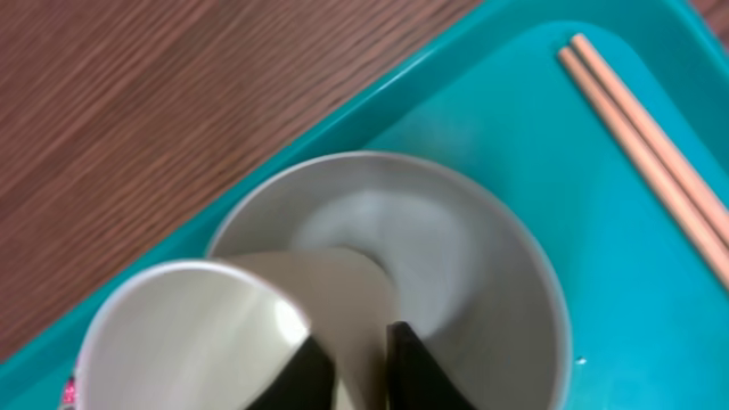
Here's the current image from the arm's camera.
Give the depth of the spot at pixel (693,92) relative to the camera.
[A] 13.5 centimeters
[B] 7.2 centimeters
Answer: [A] 13.5 centimeters
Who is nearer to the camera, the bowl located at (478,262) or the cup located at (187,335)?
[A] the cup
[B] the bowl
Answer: [A] the cup
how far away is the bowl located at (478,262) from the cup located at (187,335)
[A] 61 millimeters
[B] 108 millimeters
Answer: [B] 108 millimeters
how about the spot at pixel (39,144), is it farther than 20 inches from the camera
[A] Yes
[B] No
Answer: [B] No
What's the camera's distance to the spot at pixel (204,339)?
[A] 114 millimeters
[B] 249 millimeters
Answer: [A] 114 millimeters
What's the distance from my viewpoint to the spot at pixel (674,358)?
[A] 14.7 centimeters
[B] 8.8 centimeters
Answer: [A] 14.7 centimeters
